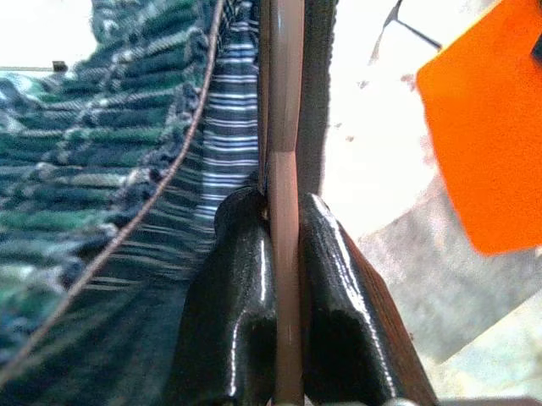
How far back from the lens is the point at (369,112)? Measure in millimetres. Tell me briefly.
Estimated at 906 millimeters.
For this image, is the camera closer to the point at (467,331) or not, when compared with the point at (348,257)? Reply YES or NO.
NO
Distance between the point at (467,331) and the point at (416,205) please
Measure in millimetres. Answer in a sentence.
They're about 303 millimeters apart.
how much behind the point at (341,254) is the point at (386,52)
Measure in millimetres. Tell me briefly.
Around 906 millimeters, I think.
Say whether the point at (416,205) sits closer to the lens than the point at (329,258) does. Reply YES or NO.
NO
